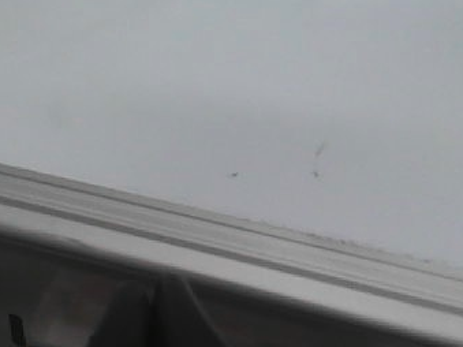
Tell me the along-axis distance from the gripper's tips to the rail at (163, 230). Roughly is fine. 0.10 m
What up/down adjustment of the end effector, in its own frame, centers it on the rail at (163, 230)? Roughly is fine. down 0.03 m
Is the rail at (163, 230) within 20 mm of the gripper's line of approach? no
